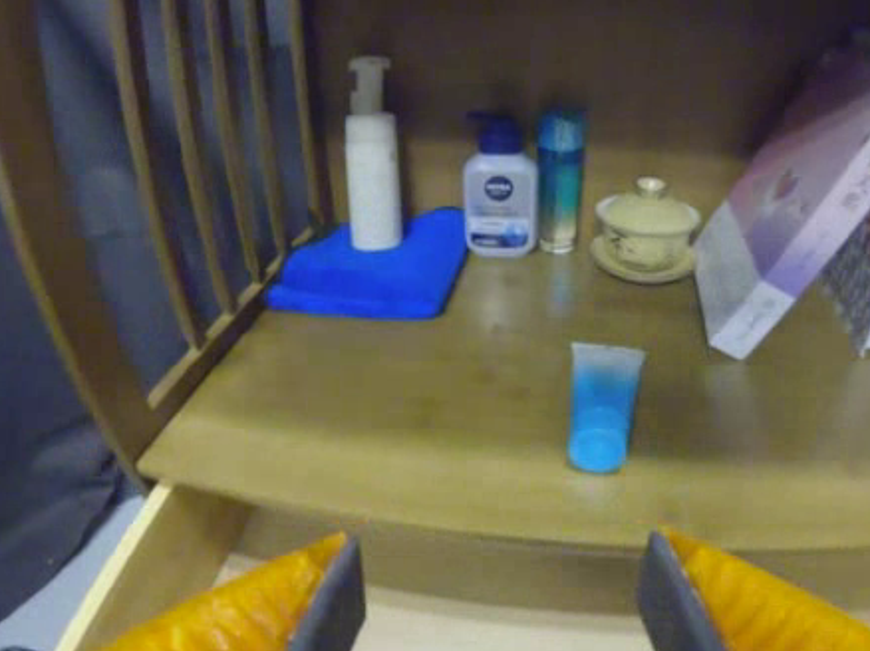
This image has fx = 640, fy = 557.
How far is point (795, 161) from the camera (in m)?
0.400
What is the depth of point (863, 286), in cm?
41.8
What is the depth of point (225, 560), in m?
0.362
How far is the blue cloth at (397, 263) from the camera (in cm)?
49.7
